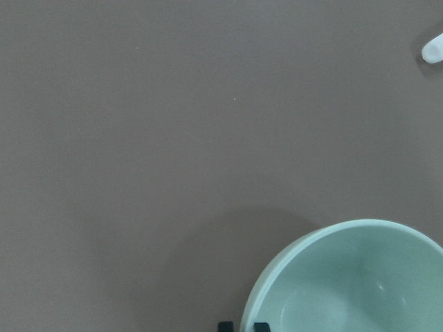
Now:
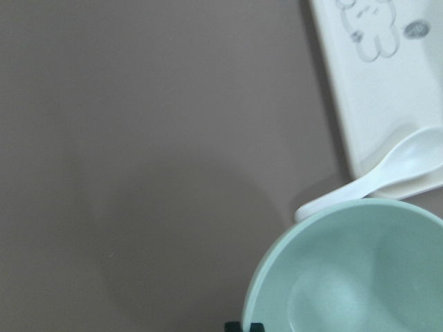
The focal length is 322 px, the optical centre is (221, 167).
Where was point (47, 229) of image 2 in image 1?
[161, 70]
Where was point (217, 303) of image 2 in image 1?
[353, 154]
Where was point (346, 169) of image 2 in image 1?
out of view
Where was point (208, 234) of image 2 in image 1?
[334, 78]
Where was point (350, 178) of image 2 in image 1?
out of view
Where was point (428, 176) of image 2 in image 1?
out of view
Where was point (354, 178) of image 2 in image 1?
out of view
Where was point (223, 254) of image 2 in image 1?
[352, 100]
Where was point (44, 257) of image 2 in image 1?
[161, 102]
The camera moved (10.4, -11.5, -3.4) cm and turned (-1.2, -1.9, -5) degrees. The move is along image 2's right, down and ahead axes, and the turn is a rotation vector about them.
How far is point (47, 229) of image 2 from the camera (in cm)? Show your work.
Same point in image 1: (161, 70)
Lens distortion: small
With the camera's turn undone = (161, 70) rotated by (1.2, 1.9, 5) degrees = (181, 59)
Disparity in y = 59 - 229 = -170 px
Pixels from centre = 59 - 167 = -108 px
Depth = (focal length · move down - pixels from centre · move ahead) / disparity = (322 · (-11.5) - (-108) · (-3.4)) / (-170) = (-3703 - 367.2) / (-170) = -4070.2 / (-170) = 23.9 cm
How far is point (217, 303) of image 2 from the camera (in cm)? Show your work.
Same point in image 1: (353, 154)
Lens distortion: small
With the camera's turn undone = (353, 154) rotated by (1.2, 1.9, 5) degrees = (367, 159)
Disparity in x = 367 - 217 = 150 px
Pixels from centre = 367 - 221 = 146 px
Depth = (focal length · move right - pixels from centre · move ahead) / disparity = (322 · 10.4 - 146 · (-3.4)) / 150 = (3348.8 - (-496.4)) / 150 = 3845.2 / 150 = 25.6 cm
